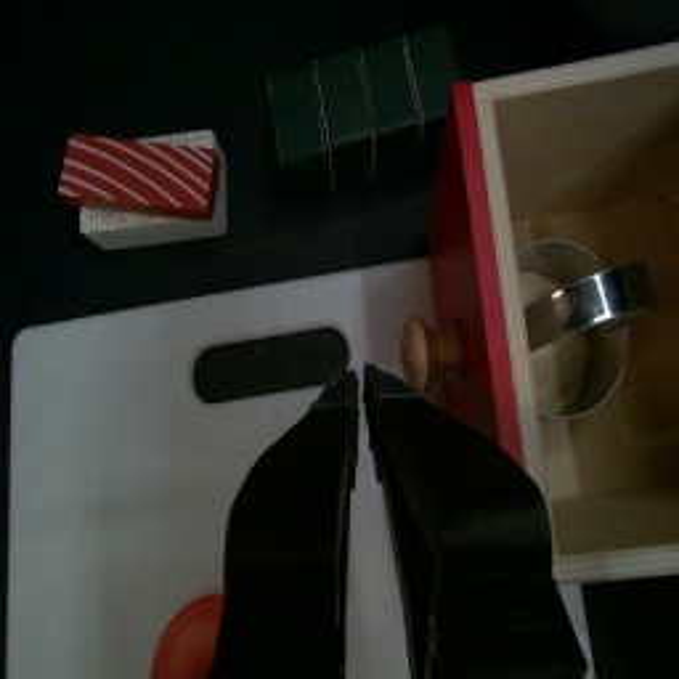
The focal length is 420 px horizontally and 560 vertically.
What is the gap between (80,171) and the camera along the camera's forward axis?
224mm

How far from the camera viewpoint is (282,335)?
232 mm

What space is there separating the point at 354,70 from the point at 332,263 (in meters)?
0.076

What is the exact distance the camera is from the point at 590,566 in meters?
0.115

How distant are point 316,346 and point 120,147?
133 mm

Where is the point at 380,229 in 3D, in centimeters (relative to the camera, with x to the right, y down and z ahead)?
(2.2, -4.6, 23.8)

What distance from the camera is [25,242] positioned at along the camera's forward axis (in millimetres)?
251

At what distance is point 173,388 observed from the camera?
0.758 feet

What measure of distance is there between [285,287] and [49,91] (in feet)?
0.620

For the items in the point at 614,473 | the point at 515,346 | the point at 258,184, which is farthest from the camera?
the point at 258,184

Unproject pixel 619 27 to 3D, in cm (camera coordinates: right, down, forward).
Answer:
(14.6, -12.2, 21.8)

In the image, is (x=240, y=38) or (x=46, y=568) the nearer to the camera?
(x=46, y=568)

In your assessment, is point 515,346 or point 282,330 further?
point 282,330

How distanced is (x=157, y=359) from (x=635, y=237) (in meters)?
0.258

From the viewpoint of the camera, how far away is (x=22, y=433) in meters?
0.233

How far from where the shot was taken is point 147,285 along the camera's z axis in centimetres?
24.1

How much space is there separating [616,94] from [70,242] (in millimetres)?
280

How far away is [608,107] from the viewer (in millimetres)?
148

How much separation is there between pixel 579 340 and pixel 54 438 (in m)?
0.286

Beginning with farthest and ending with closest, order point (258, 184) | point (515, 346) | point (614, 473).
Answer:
point (258, 184) → point (614, 473) → point (515, 346)

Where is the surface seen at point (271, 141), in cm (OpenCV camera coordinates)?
(-4.2, -8.9, 25.1)

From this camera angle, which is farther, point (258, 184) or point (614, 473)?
point (258, 184)

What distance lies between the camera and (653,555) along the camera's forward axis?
0.374 ft
